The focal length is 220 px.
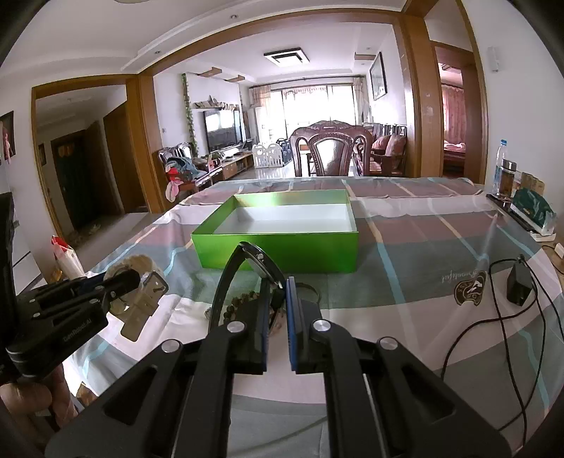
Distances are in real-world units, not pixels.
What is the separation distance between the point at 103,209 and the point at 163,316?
4.93m

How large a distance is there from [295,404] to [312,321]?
15.7 centimetres

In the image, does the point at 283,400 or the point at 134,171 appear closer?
the point at 283,400

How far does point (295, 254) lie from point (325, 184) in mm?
487

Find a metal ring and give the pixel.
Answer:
(310, 292)

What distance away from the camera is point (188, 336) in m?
0.25

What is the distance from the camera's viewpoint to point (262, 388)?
18.1 centimetres

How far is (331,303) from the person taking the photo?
280 mm

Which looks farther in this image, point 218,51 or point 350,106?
point 350,106

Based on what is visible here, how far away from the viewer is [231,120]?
4.94 m

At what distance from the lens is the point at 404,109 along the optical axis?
2254 millimetres

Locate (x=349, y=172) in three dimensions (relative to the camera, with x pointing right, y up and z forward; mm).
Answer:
(402, 326, 1174)

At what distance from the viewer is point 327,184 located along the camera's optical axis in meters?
0.76

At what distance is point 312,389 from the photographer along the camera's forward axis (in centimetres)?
17.5

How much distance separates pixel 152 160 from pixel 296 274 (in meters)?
3.40

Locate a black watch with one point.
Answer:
[266, 262]

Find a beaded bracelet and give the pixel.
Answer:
(240, 301)

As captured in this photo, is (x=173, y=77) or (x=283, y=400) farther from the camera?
(x=173, y=77)

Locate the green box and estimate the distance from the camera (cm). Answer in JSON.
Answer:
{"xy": [279, 247], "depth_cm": 33.0}

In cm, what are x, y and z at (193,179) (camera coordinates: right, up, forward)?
(-128.4, 74.4, 302.1)

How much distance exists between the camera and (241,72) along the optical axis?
13.630 ft

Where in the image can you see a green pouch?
(532, 208)
